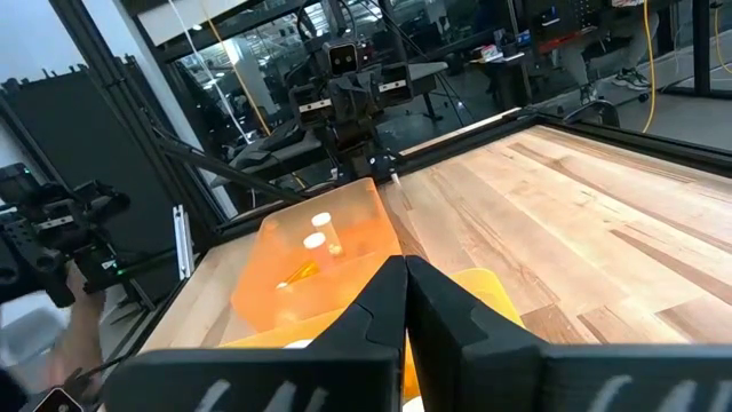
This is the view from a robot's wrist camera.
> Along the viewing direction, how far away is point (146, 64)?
317.1 cm
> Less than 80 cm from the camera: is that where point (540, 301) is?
yes
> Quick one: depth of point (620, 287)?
30.4 cm
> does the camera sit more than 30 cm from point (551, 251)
yes
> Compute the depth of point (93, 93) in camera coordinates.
257.4 cm
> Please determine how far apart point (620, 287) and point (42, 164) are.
313.5 cm
